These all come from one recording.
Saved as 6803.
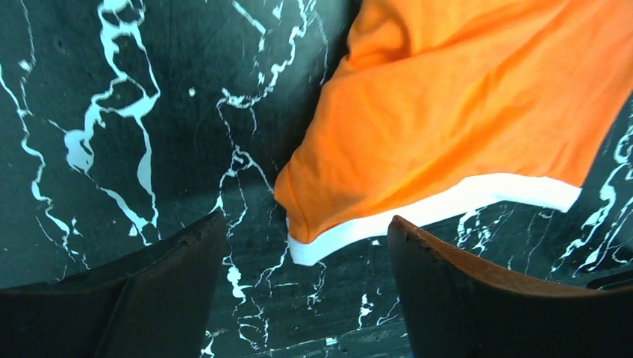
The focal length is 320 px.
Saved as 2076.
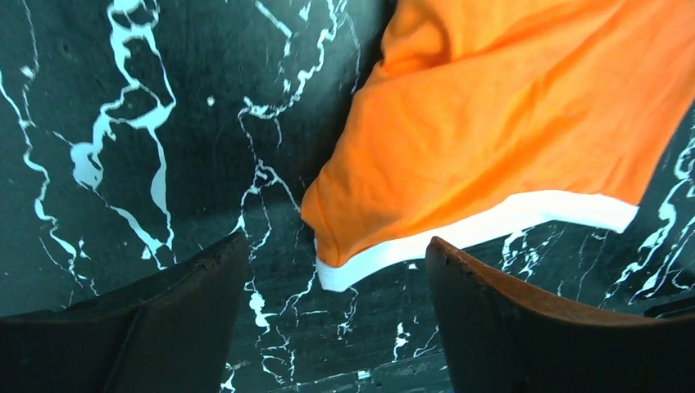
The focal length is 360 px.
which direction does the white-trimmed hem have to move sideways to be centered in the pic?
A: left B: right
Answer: A
